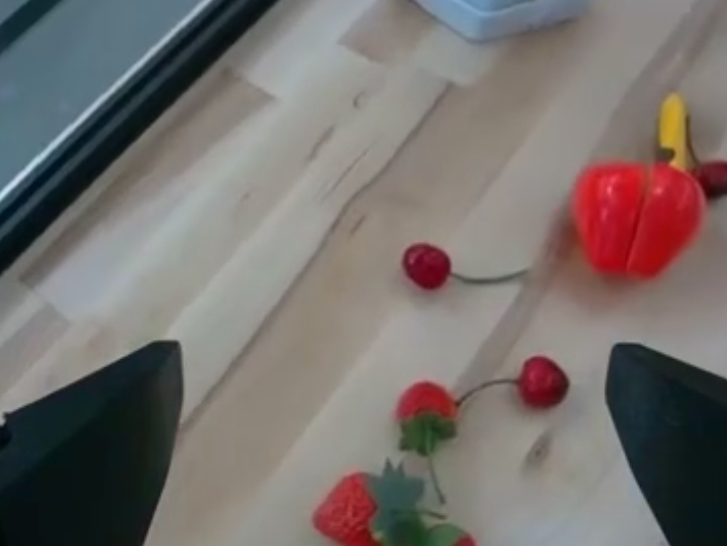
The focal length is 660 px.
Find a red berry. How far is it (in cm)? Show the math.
Location: (424, 261)
Edges: (408, 247), (444, 283)
Span in the image = sqrt((444 - 408)^2 + (283 - 247)^2) = 51 px
Real span ≈ 2.5 cm
Depth = focal length * real span / span in the image = 660 * 2.5 / 51 = 32.4 cm
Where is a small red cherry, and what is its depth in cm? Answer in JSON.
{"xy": [713, 174], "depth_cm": 33.4}
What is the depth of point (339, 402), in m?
0.32
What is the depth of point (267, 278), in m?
0.35
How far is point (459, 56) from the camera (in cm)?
39.8
